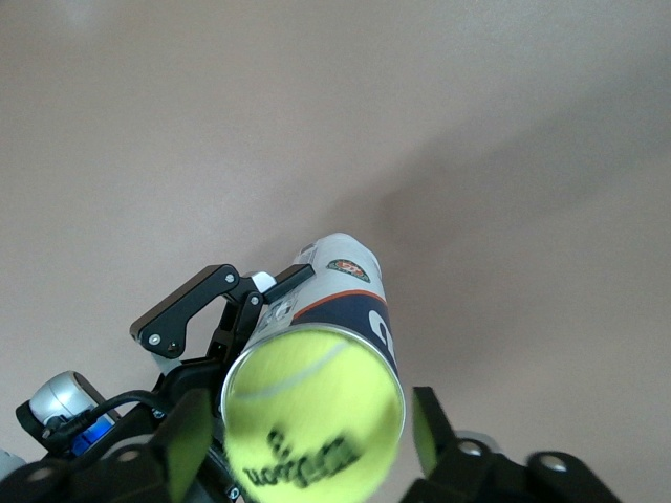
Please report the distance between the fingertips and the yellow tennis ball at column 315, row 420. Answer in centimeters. 2.3 centimeters
